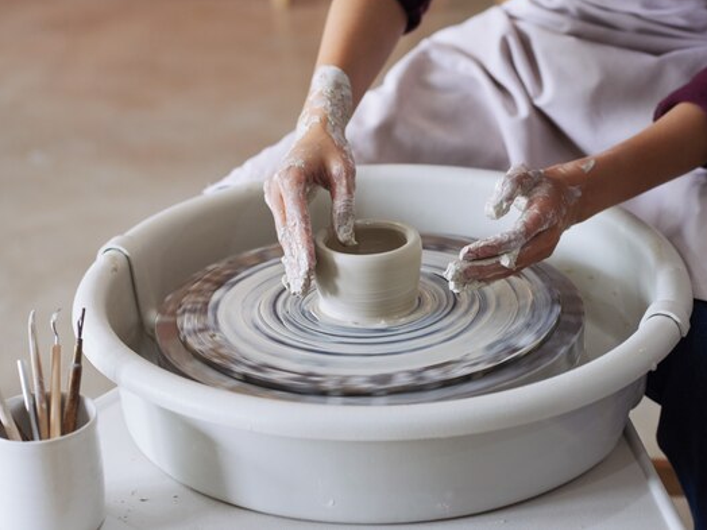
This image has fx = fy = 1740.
What's the 3D distance the white splash pan seen at column 381, row 436 to the pottery wheel seen at column 347, row 352, in metres?
approx 0.2 m
Please determine how far apart the white ceramic cup seen at column 369, row 273 and the pottery tool seen at column 74, row 382 are. Measure in metres.
Best guess: 0.3 m.
Camera-to-pottery wheel seen at column 347, row 352 range, in metres?
1.5 m, roughly.
